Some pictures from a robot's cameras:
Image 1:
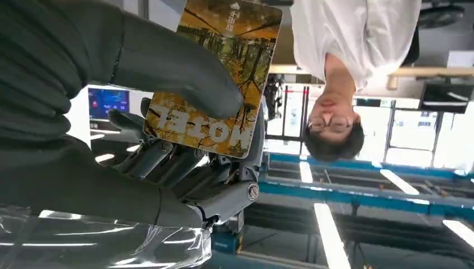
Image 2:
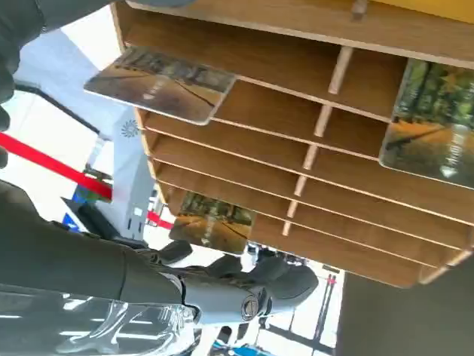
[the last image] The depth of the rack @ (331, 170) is 0.19 m.
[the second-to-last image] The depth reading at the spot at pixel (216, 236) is 2.24 m.
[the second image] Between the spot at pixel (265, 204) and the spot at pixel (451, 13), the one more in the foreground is the spot at pixel (451, 13).
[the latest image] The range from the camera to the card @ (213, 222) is 0.24 m.
